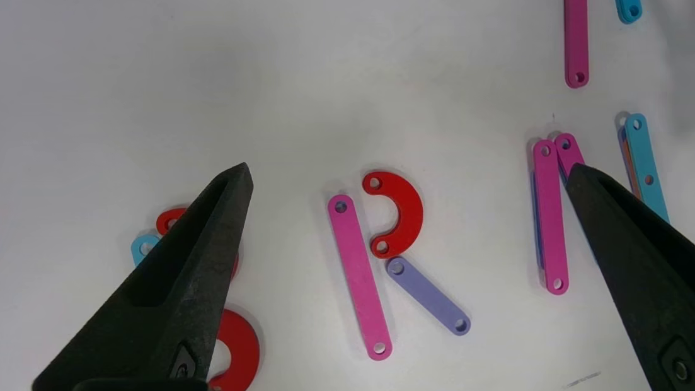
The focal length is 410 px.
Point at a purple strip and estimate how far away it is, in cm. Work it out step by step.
Pixel: (428, 295)
Edges: (389, 259), (468, 331)
Span in pixels = sqrt((468 - 389)^2 + (331 - 259)^2) = 107 px
Real span: about 9.0 cm
Depth = focal length * real span / span in pixels = 410 * 9.0 / 107 = 34.5 cm
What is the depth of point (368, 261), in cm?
31.1
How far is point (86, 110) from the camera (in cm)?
29.0
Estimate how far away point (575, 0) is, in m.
0.35
